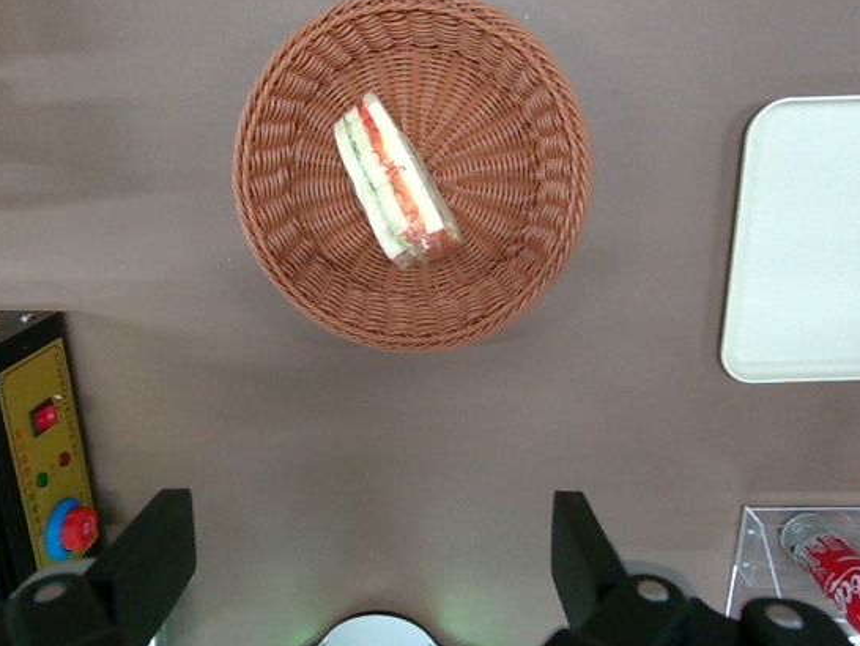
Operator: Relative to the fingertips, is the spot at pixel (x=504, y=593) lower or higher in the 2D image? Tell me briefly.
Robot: The spot at pixel (x=504, y=593) is lower in the 2D image.
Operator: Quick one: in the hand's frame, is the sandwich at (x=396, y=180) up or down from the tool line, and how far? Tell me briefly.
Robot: Move 0.095 meters up.
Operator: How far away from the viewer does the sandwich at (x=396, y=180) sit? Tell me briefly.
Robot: It's roughly 0.457 meters from the lens.
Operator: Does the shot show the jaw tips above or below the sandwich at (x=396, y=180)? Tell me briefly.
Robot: The jaw tips appear below the sandwich at (x=396, y=180) in the shot.
